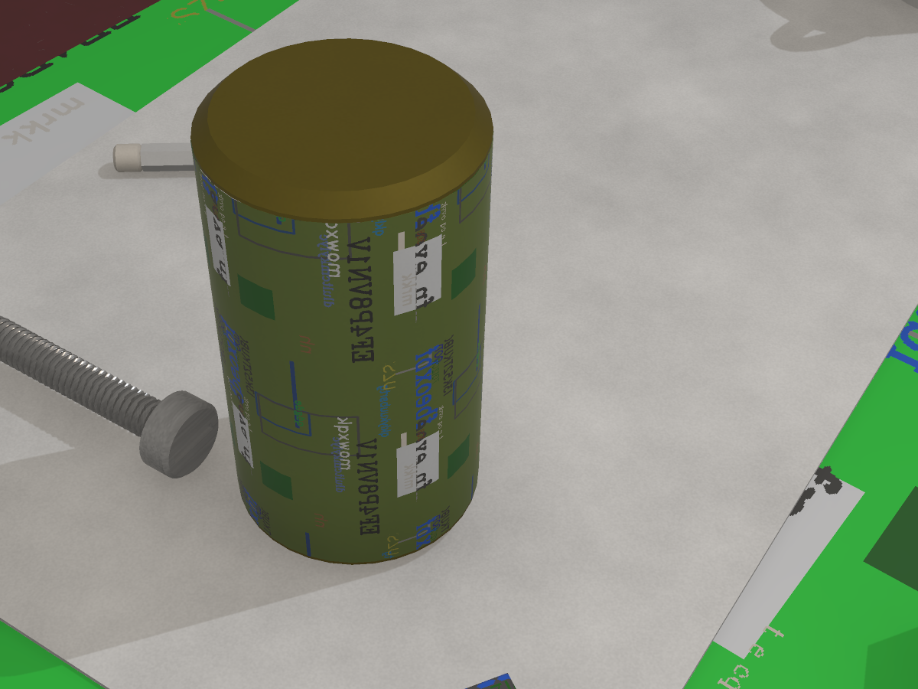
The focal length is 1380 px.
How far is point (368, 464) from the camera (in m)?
0.33
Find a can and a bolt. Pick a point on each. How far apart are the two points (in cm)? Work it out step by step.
Can: at (349, 290), depth: about 29.3 cm
Bolt: at (158, 423), depth: about 37.0 cm
Gap across the image: about 6.6 cm
Depth gap = 37.0 - 29.3 = 7.7 cm
Straight-line distance = sqrt(gap across the image^2 + depth gap^2) = sqrt(6.6^2 + 7.7^2) = 10.1 cm
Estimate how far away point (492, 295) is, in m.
0.44
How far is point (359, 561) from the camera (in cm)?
35.7
